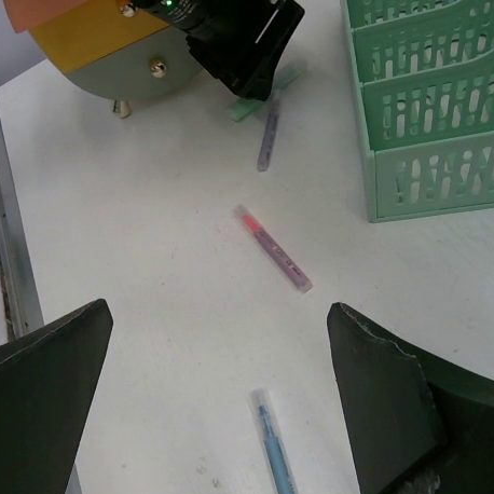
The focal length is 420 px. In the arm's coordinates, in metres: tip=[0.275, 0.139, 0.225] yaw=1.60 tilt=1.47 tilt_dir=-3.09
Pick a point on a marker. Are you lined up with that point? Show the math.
Marker: pixel (302, 283)
Where the gripper would land if lowered vertically: (302, 433)
Error right in the image ~ 0.012 m
Error up in the image ~ 0.124 m
Image right, in the arm's axes = (cos(yaw), sin(yaw)) = (cos(1.60), sin(1.60)) = (-0.029, 1.000)
Image up, in the arm's axes = (-sin(yaw), cos(yaw)) = (-1.000, -0.029)
Move = error right * image right + error up * image up = 0.012 * (-0.029, 1.000) + 0.124 * (-1.000, -0.029) = (-0.124, 0.008) m
Target = tip + move = (0.275, 0.139) + (-0.124, 0.008) = (0.151, 0.147) m
Length of the move = sqrt((-0.124)**2 + 0.008**2) = 0.124 m
Lined up (within 0.02 m)? 0.124 >= 0.02, so no
